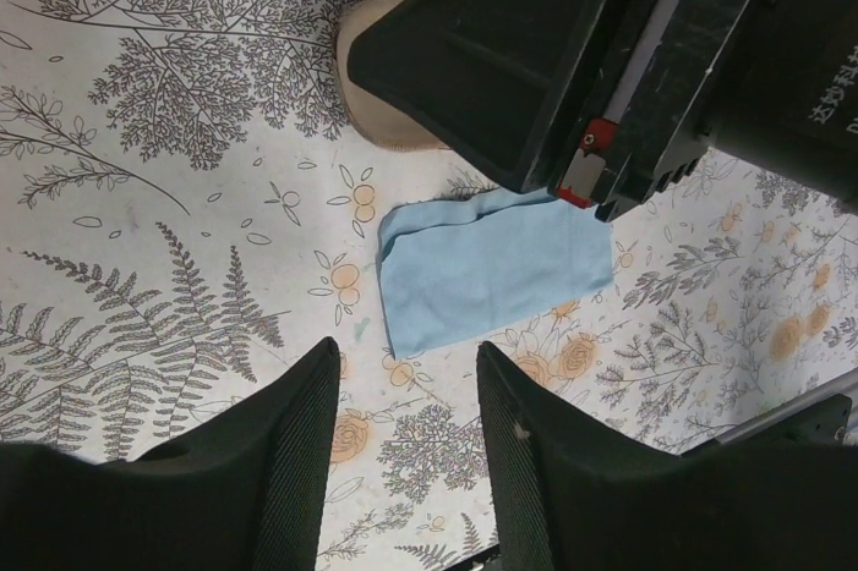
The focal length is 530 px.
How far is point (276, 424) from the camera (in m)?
0.086
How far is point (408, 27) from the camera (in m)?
0.145
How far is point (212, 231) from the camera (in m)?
0.205
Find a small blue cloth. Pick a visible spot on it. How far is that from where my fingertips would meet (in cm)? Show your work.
Where the fingertips would meet: pixel (409, 349), depth ≈ 14.9 cm
Small blue cloth: pixel (492, 258), depth ≈ 26.5 cm
Forward = object depth − fingertip depth = 26.5 − 14.9 = 11.6 cm
Right of the fingertips ≈ 4.0 cm
Down from the fingertips ≈ -3.1 cm
Distance = √(forward² + right² + down²) = √(11.6² + 4.0² + (-3.1)²) = 12.7 cm
